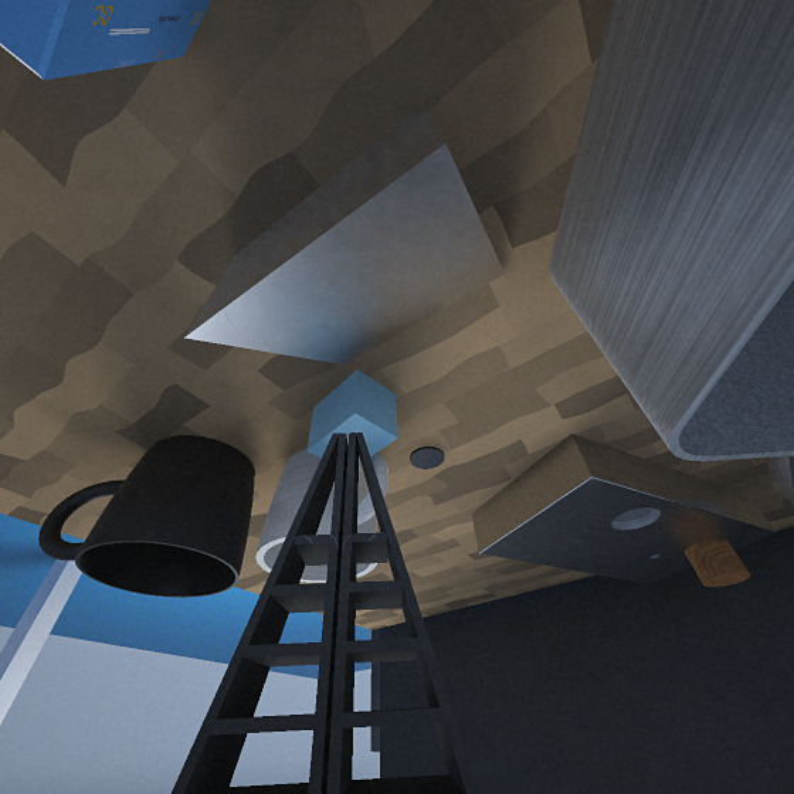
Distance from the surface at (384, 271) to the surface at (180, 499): 175 mm
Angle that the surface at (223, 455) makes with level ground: 81°
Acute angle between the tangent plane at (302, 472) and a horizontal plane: 83°
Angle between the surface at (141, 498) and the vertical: 4°
